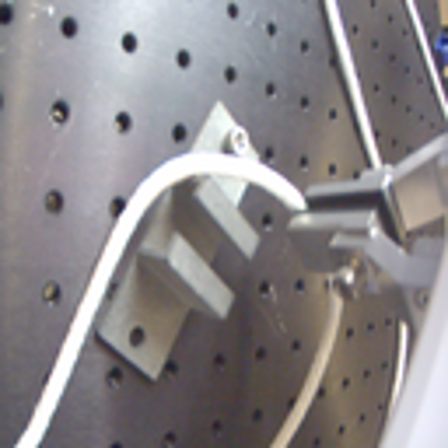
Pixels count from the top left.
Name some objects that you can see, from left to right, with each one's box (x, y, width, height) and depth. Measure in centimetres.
1. metal bracket: [98, 105, 161, 273]; 12.7 cm
2. metal screw: [228, 126, 20, 28]; 15.9 cm

